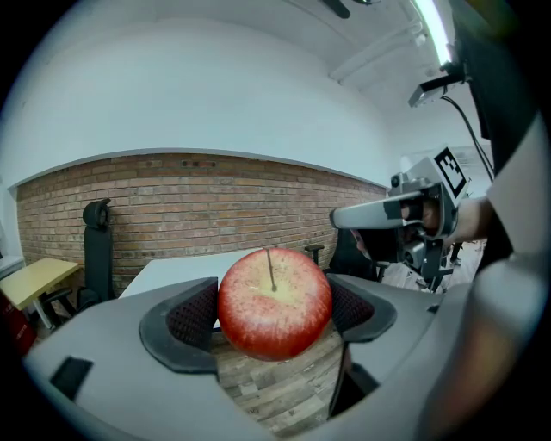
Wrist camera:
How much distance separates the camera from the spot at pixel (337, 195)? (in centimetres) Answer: about 139.8 centimetres
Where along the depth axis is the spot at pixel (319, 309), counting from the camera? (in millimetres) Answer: about 74 millimetres
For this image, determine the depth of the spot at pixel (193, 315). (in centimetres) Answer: about 6.2 centimetres
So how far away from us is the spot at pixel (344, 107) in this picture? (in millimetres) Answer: about 1142 millimetres
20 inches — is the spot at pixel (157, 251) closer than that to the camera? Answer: nope
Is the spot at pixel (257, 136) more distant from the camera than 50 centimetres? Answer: yep
